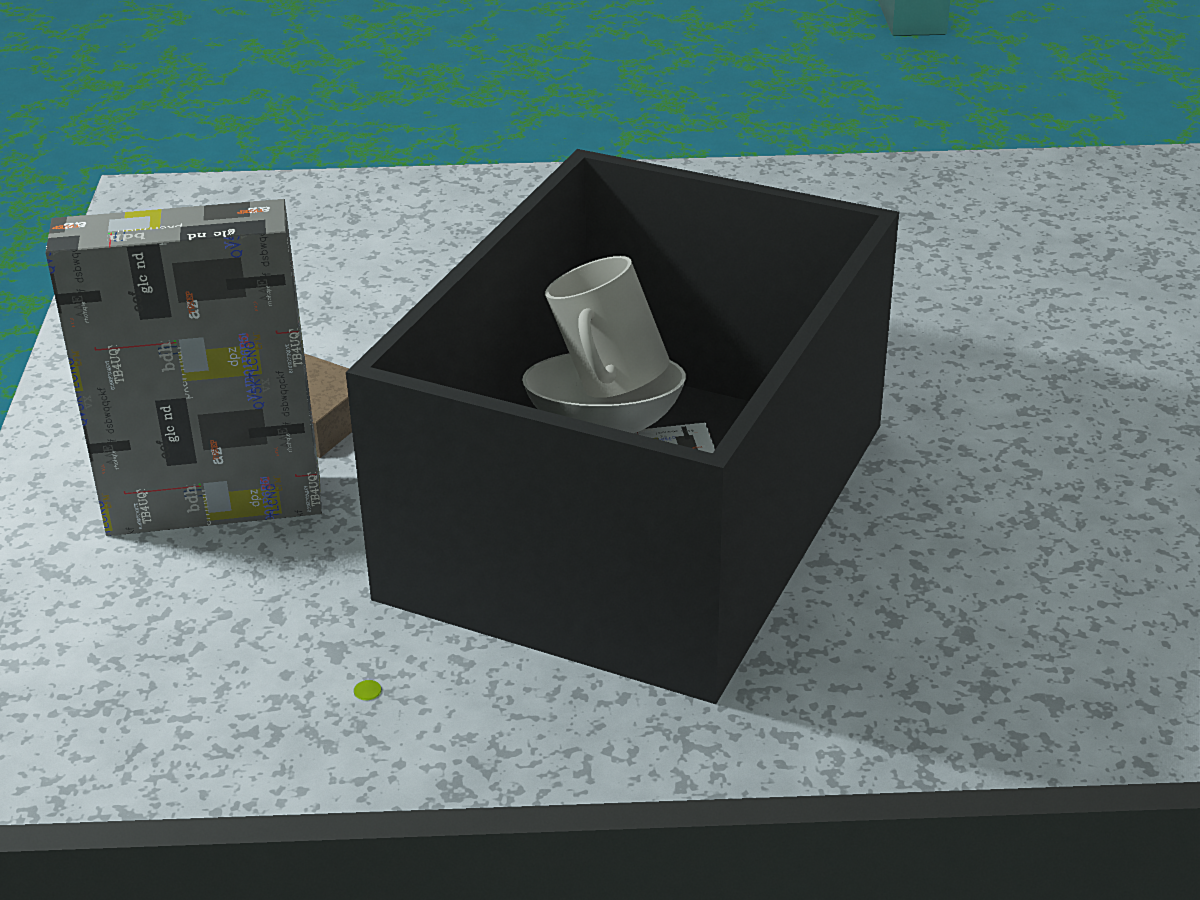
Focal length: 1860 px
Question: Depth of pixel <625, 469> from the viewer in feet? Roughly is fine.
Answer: Its depth is about 4 feet.

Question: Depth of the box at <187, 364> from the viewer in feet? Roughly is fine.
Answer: Its depth is about 5 feet.

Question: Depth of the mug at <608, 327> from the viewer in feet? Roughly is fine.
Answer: Its depth is about 5 feet.

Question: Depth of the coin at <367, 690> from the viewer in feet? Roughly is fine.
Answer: Its depth is about 5 feet.

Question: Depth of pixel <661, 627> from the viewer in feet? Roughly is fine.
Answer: Its depth is about 5 feet.

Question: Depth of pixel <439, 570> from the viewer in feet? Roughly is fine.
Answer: Its depth is about 5 feet.

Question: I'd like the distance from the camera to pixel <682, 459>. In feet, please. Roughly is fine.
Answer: It's roughly 4 feet from the lens.

